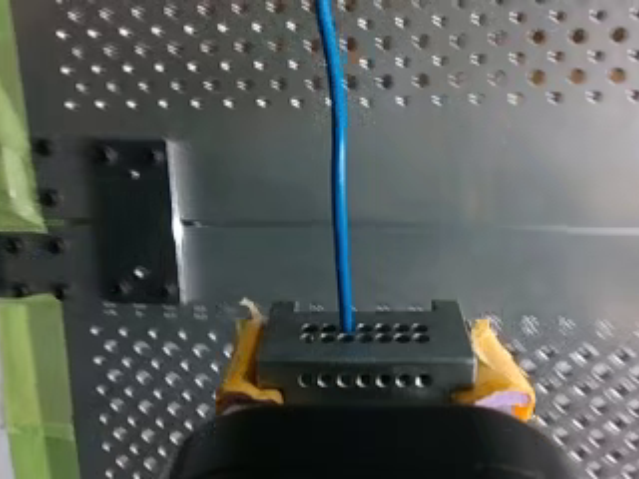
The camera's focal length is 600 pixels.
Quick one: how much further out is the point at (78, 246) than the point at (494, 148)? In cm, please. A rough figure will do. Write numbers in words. six centimetres
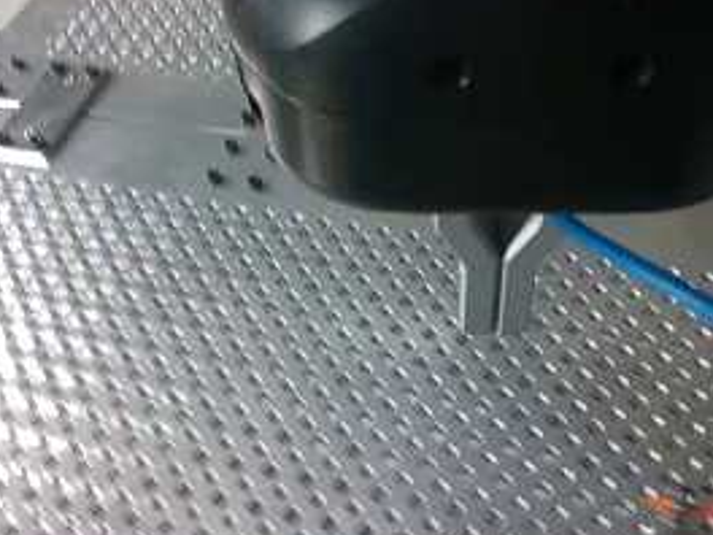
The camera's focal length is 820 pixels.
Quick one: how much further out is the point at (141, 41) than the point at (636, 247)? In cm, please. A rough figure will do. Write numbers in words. twenty centimetres
